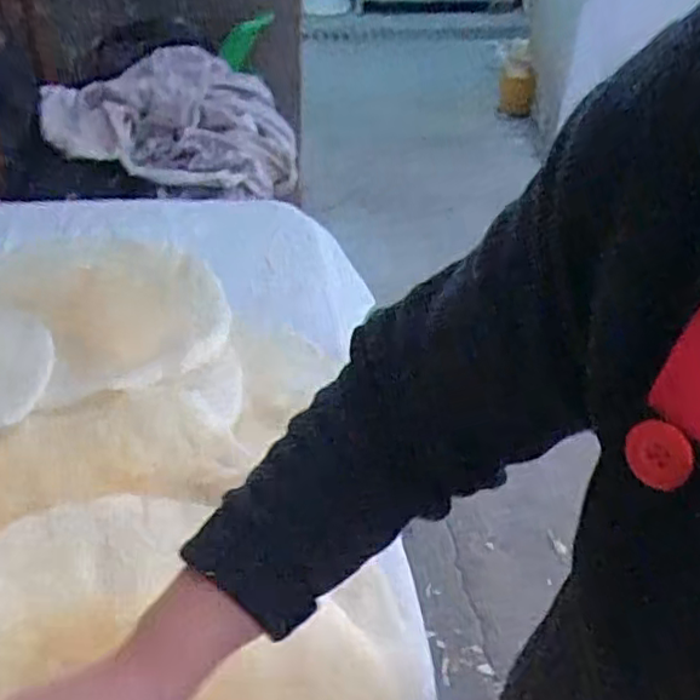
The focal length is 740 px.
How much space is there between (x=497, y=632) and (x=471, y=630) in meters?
0.049

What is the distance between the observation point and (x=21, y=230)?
41.18 inches

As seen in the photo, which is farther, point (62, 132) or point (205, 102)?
point (205, 102)

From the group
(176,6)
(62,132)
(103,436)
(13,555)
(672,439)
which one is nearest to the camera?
(672,439)

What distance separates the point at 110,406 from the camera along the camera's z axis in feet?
2.371

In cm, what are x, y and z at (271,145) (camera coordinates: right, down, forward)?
(-16.3, -42.5, 154.9)

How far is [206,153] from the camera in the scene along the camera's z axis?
1400 mm

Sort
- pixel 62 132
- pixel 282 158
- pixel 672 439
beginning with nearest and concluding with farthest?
pixel 672 439, pixel 62 132, pixel 282 158

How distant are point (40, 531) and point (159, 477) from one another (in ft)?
0.377

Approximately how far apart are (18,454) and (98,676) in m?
0.345

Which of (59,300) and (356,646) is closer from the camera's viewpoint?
(356,646)

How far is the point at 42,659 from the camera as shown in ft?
1.772

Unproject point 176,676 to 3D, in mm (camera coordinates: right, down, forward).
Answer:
(-87, 163, 371)

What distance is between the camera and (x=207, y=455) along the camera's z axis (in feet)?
2.312

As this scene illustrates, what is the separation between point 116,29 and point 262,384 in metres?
1.647

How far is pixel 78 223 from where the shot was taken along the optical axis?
1081 mm

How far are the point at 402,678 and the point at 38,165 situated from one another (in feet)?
3.515

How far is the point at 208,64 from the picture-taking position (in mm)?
1721

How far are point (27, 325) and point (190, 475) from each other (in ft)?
0.903

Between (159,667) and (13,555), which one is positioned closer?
(159,667)

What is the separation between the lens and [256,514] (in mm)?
411

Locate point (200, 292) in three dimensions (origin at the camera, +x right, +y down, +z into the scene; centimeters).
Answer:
(-19.4, -7.5, 96.5)

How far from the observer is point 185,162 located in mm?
1391
